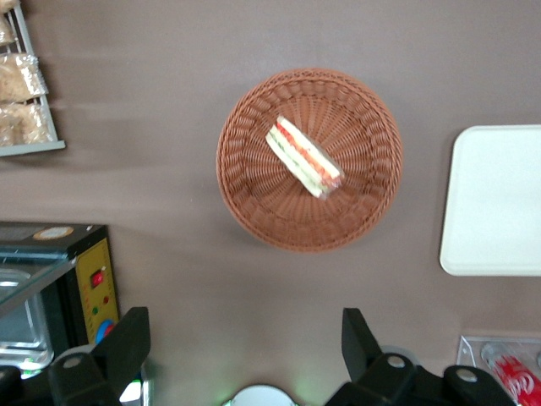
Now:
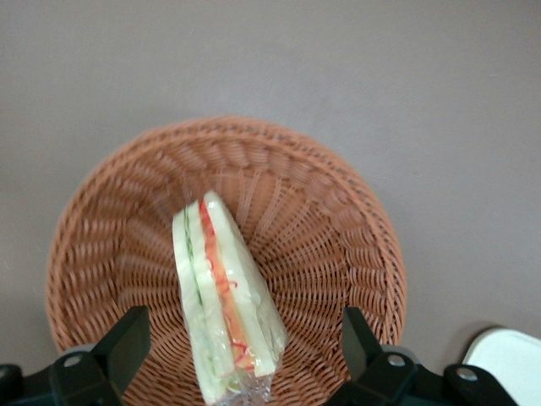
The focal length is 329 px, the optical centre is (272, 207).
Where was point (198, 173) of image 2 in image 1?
[267, 112]
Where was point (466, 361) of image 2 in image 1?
[453, 156]
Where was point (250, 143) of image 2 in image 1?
[289, 83]
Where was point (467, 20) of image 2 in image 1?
out of view
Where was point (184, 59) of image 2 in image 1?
[236, 54]
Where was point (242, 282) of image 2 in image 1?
[311, 147]
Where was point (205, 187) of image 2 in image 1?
[274, 117]
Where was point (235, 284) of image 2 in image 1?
[309, 149]
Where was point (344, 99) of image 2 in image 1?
[328, 36]
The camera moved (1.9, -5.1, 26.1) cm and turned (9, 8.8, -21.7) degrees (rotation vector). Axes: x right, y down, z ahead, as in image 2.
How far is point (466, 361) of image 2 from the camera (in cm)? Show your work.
Same point in image 1: (453, 156)
Lens distortion: small
Corrected for the turn = (453, 156) rotated by (-9, -8.8, 21.7) degrees = (389, 265)
Shift in y = 265 - 361 = -96 px
Pixels from centre = 265 - 207 = 58 px
Depth = (focal length × move down - pixels from centre × move ahead) / shift = (329 × (-5.1) - 58 × 26.1) / (-96) = (-1677.9 - 1513.8) / (-96) = -3191.7 / (-96) = 33.2 cm
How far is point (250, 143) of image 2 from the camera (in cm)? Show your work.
Same point in image 1: (289, 83)
Lens distortion: small
Corrected for the turn = (289, 83) rotated by (-9, -8.8, 21.7) degrees = (273, 144)
Shift in x = 273 - 250 = 23 px
Pixels from centre = 273 - 272 = 1 px
Depth = (focal length × move right - pixels from centre × move ahead) / shift = (329 × 1.9 - 1 × 26.1) / 23 = (625.1 - 26.1) / 23 = 599 / 23 = 26.0 cm
